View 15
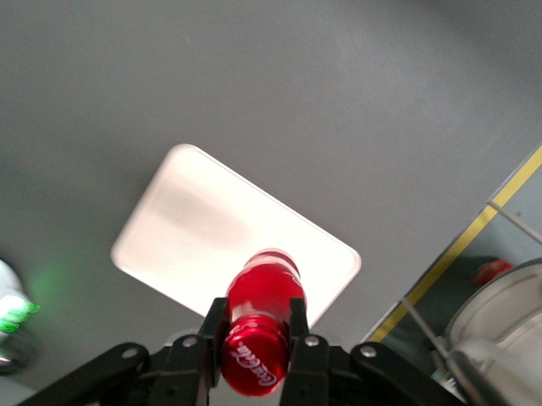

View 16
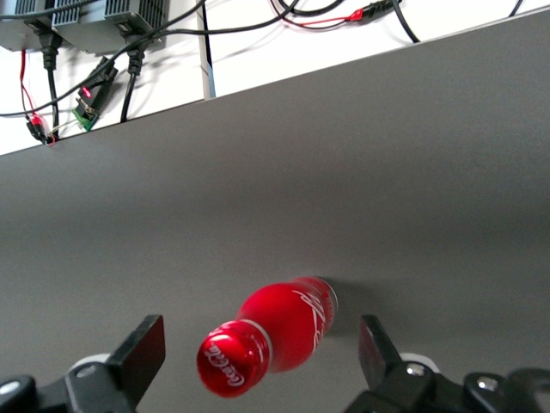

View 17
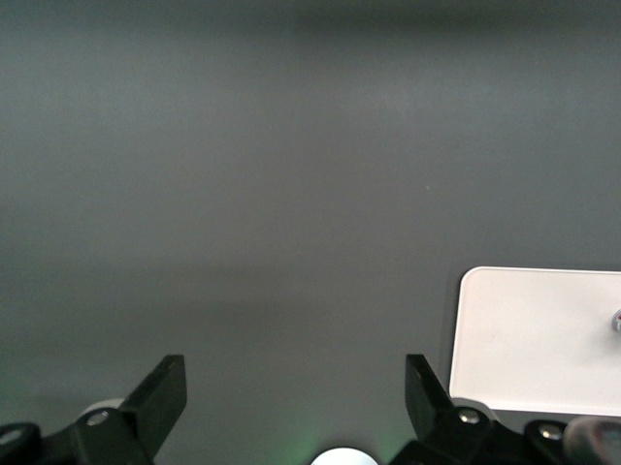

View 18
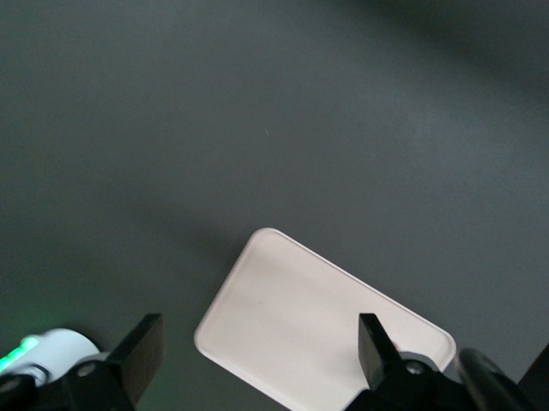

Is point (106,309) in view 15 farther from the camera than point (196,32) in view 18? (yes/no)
yes

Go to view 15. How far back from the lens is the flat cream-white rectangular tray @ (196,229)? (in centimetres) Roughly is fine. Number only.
56

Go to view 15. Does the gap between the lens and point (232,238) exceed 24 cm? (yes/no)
yes

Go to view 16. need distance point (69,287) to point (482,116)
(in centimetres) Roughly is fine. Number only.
46

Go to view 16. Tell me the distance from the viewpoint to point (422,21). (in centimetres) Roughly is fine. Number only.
33

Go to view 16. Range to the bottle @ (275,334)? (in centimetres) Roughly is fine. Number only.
15

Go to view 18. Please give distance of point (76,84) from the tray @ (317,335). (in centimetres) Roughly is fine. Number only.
59

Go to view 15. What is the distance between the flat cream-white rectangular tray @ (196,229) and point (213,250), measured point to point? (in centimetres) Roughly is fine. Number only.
5

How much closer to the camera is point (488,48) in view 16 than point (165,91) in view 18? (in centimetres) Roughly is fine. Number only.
23

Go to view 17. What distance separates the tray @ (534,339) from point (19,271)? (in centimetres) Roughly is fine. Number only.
91

